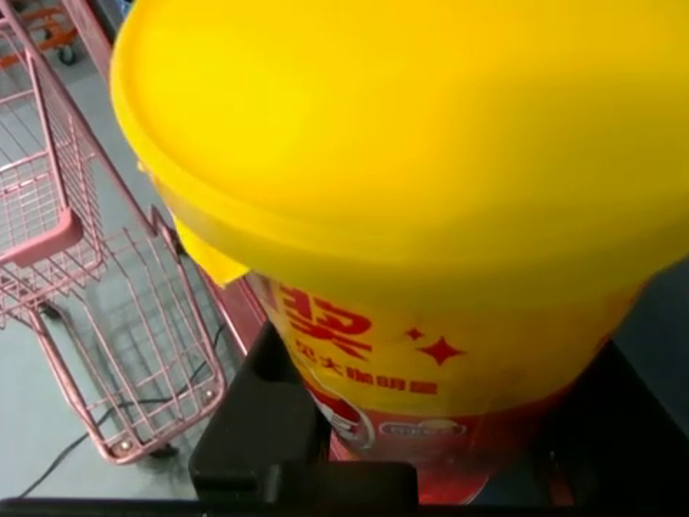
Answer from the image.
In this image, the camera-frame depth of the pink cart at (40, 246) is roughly 58.6 centimeters.
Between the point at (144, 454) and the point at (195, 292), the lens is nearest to the point at (144, 454).
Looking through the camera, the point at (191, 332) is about 124.2 centimeters away.
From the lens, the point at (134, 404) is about 114.8 centimeters away.
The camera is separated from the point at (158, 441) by 106.1 centimeters.
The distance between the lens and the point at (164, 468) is 107.0 centimeters.
